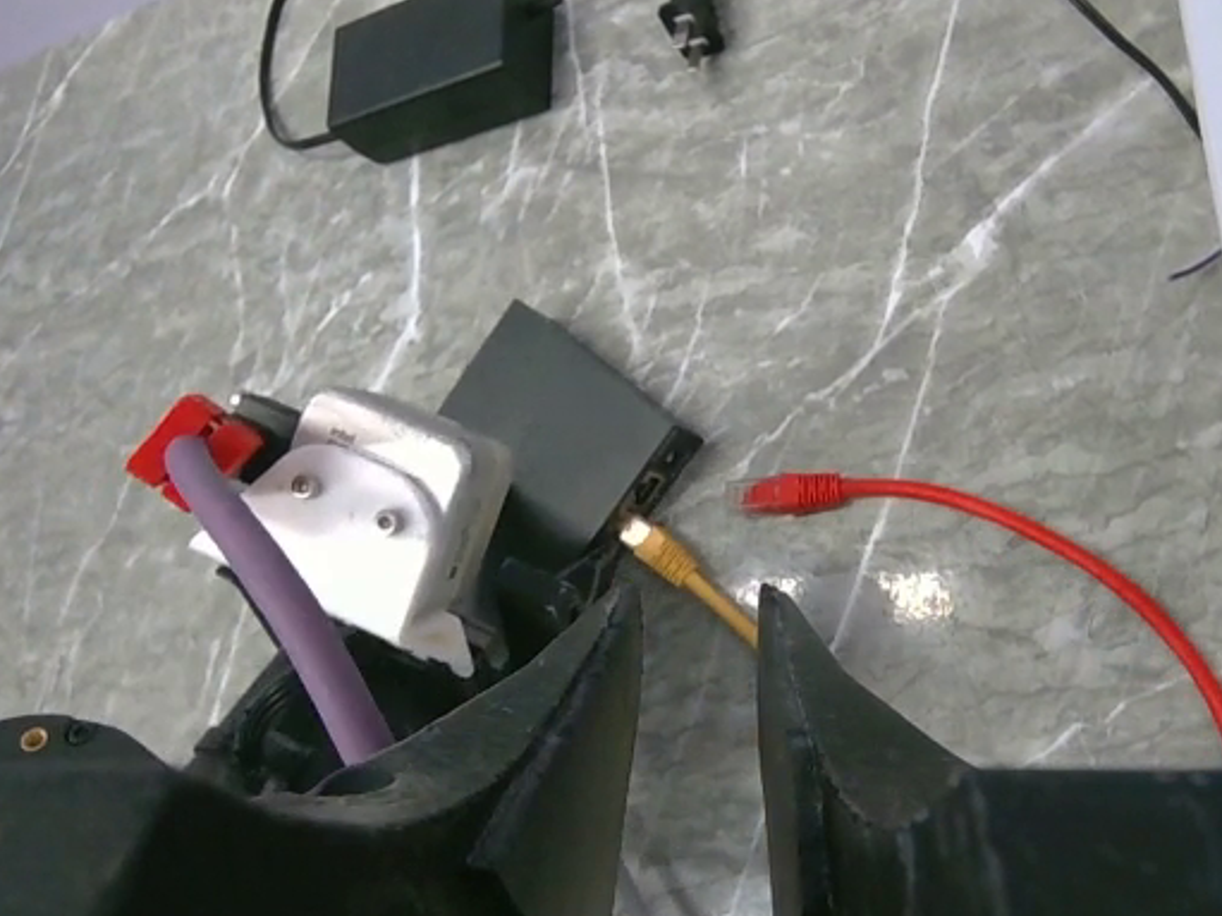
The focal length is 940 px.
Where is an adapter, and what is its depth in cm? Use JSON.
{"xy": [448, 65], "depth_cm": 41.6}
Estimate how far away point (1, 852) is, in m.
0.033
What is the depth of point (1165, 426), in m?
0.298
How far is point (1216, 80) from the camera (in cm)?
20.8
